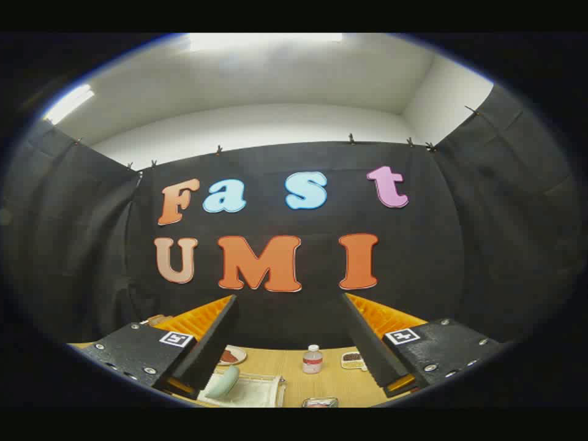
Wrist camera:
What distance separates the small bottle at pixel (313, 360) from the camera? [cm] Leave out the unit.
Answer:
44.1
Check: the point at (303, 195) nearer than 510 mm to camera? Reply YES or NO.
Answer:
NO
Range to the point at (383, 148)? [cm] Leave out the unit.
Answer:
94.0
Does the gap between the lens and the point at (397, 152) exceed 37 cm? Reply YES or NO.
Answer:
YES
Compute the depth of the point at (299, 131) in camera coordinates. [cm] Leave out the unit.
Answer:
161.2
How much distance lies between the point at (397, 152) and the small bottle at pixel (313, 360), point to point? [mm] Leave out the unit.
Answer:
1129
